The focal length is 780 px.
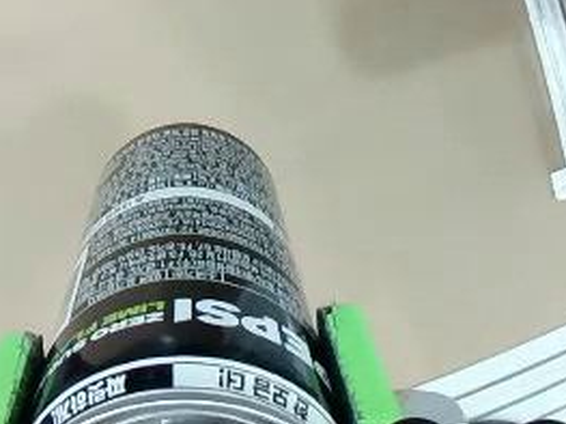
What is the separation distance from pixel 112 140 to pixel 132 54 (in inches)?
2.24

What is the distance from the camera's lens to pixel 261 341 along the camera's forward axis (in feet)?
0.40

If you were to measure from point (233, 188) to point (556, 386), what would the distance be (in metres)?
0.65

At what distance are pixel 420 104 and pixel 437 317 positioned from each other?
0.492 ft

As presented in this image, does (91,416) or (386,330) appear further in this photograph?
(386,330)

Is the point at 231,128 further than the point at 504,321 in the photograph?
No

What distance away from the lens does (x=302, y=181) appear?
0.51 metres

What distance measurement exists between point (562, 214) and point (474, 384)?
9.47 inches

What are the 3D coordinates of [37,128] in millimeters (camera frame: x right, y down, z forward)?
(-158, -53, 483)

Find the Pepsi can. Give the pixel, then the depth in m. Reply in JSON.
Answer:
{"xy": [184, 287], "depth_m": 0.132}

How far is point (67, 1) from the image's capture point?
1.538 feet

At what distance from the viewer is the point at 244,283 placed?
0.447 feet

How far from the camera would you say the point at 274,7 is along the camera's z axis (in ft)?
1.59

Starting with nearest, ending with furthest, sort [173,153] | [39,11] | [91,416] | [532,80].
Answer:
[91,416]
[173,153]
[39,11]
[532,80]

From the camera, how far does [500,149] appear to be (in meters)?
0.52

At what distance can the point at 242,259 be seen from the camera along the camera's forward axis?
146 mm

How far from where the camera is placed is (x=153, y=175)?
0.18m

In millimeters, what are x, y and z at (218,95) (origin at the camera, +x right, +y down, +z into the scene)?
(-41, -74, 493)
